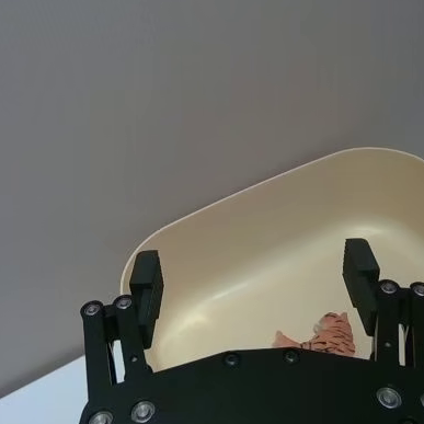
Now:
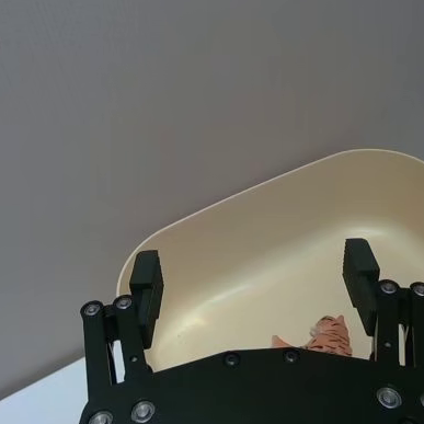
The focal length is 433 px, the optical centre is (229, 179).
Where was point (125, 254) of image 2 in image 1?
[126, 254]
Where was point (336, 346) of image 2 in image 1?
[340, 343]
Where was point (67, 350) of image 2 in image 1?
[68, 348]
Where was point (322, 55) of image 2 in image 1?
[323, 53]
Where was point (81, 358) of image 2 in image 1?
[81, 357]
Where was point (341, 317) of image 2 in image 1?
[344, 313]
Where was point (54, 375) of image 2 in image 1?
[55, 373]
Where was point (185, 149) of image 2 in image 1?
[186, 147]
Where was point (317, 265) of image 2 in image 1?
[318, 264]
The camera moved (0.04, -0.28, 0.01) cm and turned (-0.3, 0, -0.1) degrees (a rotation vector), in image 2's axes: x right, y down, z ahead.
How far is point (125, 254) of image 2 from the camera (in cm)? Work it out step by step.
Same point in image 1: (126, 254)
Lens distortion: small
Without the rotation = (126, 254) rotated by (0.3, 0, 0.1) degrees = (126, 251)
Disparity in y = 251 - 254 = -3 px, too small to triangulate
Estimated depth ≈ 28.7 cm
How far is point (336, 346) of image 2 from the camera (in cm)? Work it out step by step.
Same point in image 1: (340, 343)
Lens distortion: small
Without the rotation = (340, 343) rotated by (0.3, 0, 0.1) degrees = (339, 341)
Disparity in y = 341 - 346 = -5 px, too small to triangulate
Estimated depth ≈ 28.2 cm
